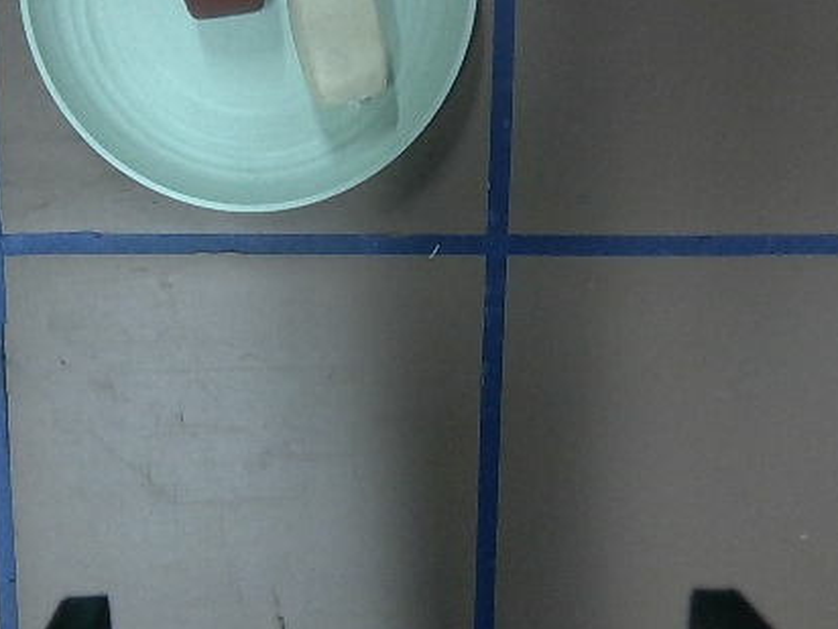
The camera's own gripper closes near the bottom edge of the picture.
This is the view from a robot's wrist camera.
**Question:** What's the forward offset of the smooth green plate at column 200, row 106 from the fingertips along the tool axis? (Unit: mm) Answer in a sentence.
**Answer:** Along the gripper's pointing direction, the smooth green plate lies ahead of the fingertips by 292 mm.

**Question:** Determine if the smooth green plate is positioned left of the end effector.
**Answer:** Yes

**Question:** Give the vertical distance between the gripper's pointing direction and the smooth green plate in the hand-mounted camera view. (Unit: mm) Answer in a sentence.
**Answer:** The end-effector-frame vertical offset from the gripper line to the smooth green plate comes out to 107 mm up.

